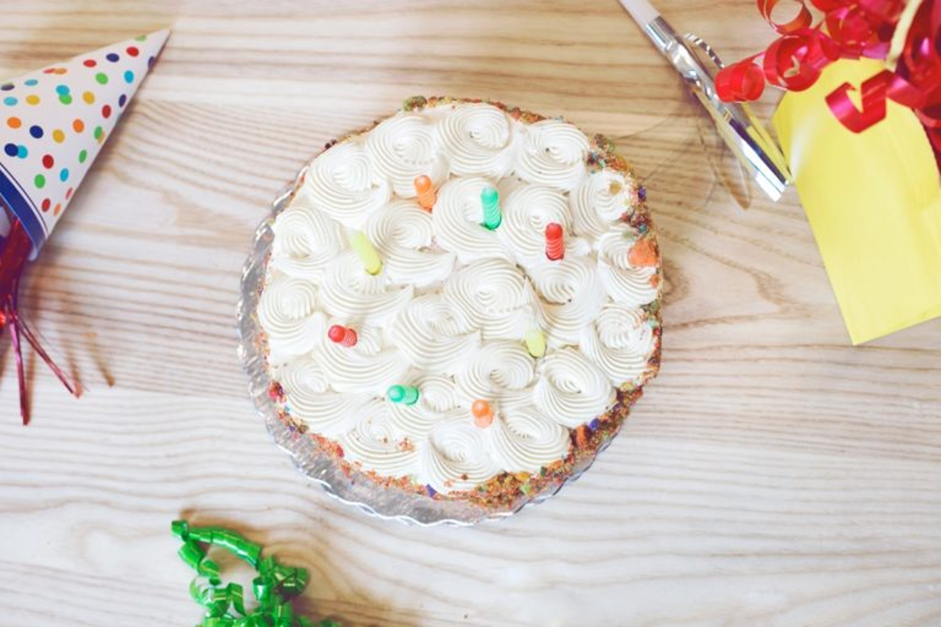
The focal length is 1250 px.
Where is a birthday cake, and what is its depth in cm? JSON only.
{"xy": [462, 301], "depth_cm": 68.2}
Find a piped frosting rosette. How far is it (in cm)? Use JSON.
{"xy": [493, 299], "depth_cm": 68.0}
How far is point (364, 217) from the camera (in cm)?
69.8
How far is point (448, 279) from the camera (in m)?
0.690
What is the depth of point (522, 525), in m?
0.729
